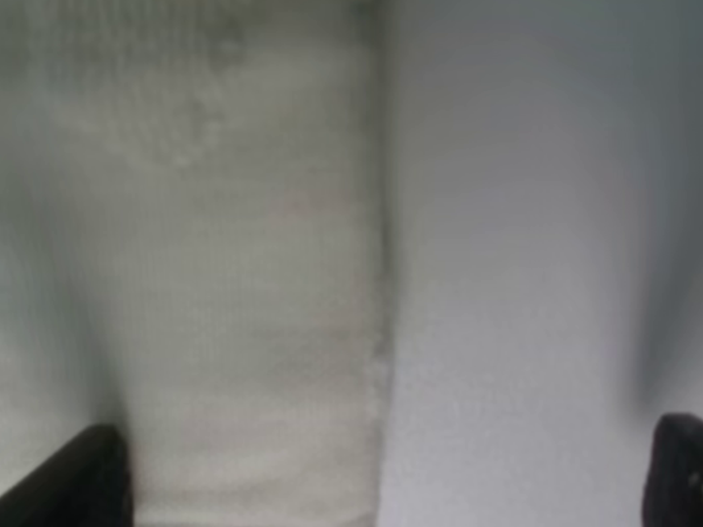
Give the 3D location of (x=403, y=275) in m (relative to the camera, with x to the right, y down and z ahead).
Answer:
(0.008, 0.002, 0.117)

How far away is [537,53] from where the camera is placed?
0.350ft

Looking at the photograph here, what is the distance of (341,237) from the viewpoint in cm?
11.4

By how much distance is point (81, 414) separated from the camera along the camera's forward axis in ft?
0.41

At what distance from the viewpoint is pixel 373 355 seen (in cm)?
12.1

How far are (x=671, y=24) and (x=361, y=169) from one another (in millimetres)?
45

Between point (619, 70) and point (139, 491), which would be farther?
point (139, 491)

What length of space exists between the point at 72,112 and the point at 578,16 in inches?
2.67

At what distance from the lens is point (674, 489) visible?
0.10 meters

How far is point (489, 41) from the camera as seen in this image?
0.348ft

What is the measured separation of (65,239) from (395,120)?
0.05 meters

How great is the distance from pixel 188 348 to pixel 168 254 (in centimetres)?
1.5

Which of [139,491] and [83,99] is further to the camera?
[139,491]

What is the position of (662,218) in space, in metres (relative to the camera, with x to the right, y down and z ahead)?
(0.044, -0.006, 0.114)

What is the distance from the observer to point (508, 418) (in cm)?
12.5

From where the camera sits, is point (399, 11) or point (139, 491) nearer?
point (399, 11)

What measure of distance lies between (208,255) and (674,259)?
67 mm

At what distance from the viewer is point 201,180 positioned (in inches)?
4.37

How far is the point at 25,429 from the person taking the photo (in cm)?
12.5

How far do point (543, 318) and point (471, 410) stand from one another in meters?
0.02

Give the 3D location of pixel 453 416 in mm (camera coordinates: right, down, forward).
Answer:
(16, 24, 125)
